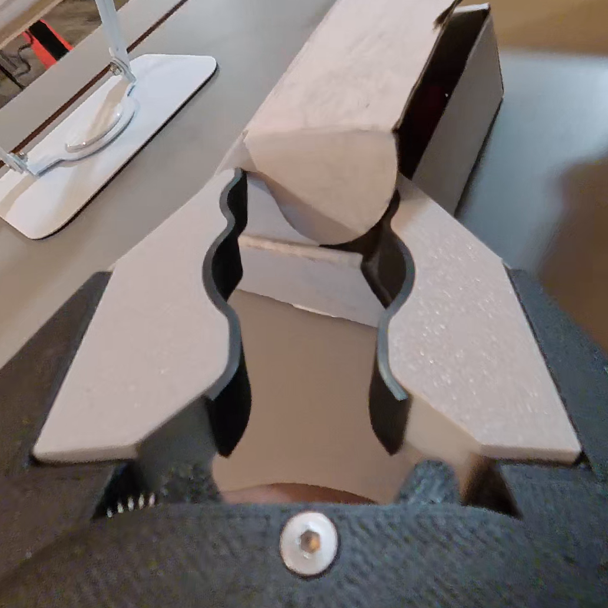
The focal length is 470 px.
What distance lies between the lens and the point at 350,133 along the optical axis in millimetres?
105

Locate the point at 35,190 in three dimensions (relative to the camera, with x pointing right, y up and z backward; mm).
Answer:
(-240, 108, -421)

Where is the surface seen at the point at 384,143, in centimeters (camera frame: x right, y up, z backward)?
(1.9, 3.8, -10.2)

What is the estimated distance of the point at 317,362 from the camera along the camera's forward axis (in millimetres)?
214

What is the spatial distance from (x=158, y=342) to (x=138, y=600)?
0.123 ft

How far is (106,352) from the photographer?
80 mm

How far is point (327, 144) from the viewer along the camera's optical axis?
11.0 centimetres

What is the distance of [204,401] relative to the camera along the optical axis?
0.07m

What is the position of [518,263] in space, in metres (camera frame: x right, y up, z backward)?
(0.090, 0.019, -0.195)

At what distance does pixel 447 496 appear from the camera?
0.205 feet

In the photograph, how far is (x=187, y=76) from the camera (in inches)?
16.50

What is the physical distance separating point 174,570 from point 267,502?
145 mm

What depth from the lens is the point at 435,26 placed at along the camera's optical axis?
0.11 m

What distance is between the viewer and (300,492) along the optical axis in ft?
0.62
